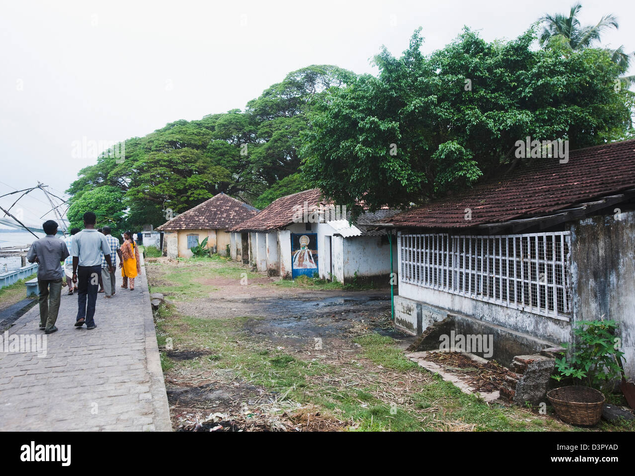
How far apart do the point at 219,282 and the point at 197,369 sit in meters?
12.6

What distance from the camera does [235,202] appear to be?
1377 inches

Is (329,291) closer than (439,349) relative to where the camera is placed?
No

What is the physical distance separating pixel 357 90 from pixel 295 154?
23.5 metres

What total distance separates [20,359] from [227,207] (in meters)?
28.1

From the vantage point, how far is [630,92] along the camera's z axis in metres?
14.4

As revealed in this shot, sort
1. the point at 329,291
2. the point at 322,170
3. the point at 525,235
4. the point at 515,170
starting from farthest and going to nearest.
the point at 329,291 > the point at 322,170 > the point at 515,170 > the point at 525,235

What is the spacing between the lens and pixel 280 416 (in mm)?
4994

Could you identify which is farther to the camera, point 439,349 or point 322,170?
point 322,170

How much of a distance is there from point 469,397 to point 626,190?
3.39m

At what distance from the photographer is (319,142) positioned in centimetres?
1162

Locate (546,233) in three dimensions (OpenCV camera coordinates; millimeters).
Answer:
(3302, -61, 6268)

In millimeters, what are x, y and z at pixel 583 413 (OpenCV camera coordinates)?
(3066, 2015, 4992)

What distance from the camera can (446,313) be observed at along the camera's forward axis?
8716mm

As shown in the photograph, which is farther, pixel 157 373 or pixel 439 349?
pixel 439 349

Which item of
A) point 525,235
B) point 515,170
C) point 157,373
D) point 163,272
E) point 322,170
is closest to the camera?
point 157,373

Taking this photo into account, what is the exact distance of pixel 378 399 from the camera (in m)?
5.91

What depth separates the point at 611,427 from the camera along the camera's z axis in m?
4.99

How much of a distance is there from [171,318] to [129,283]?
3.00 meters

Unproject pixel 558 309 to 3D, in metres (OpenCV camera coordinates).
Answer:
(3.37, 1.00, 6.08)

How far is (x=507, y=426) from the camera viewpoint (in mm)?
5019

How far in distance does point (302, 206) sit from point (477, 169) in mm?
12182

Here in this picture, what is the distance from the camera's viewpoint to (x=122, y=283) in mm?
14823
